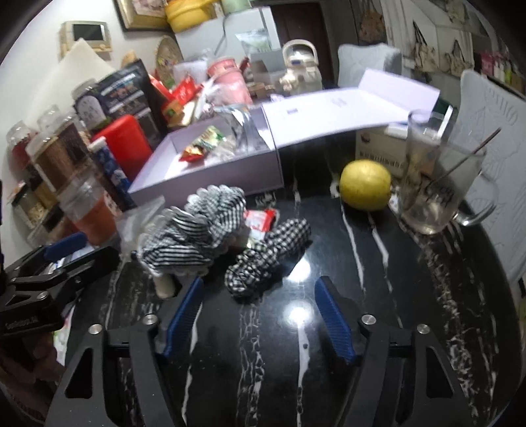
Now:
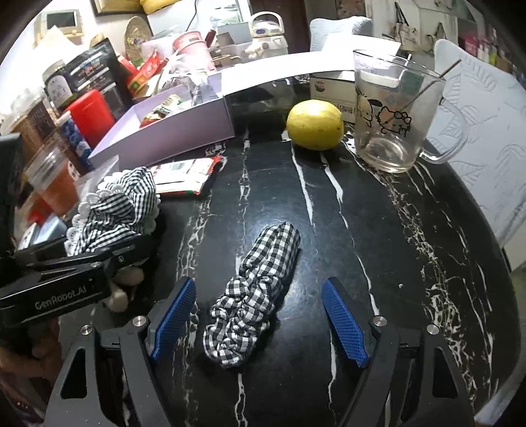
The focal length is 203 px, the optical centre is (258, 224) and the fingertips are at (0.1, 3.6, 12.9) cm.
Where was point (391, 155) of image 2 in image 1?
[427, 215]
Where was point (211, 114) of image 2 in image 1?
[263, 165]
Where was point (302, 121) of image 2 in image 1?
[357, 185]
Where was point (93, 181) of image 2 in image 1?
[137, 218]
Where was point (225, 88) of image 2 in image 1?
[275, 138]
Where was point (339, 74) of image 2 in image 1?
[385, 129]
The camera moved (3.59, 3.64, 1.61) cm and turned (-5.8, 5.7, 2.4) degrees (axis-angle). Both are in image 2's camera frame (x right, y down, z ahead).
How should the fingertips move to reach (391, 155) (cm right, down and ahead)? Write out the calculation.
Same point in image 1: (427, 215)
Lens distortion: too large to triangulate
Depth ≈ 15.0 cm
Right of the camera ≈ 12.2 cm
Down from the camera ≈ -6.3 cm
From the fingertips = (right, down, depth) − fingertips = (12.2, -6.3, 15.0) − (0.1, 3.6, 12.9) = (12.1, -9.9, 2.1) cm
Between the fingers? no
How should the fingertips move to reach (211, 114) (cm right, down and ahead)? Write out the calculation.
Same point in image 1: (263, 165)
Lens distortion: too large to triangulate
Depth ≈ 21.6 cm
Right of the camera ≈ -5.7 cm
Down from the camera ≈ -13.3 cm
From the fingertips = (right, down, depth) − fingertips = (-5.7, -13.3, 21.6) − (0.1, 3.6, 12.9) = (-5.8, -16.9, 8.7) cm
Between the fingers? no
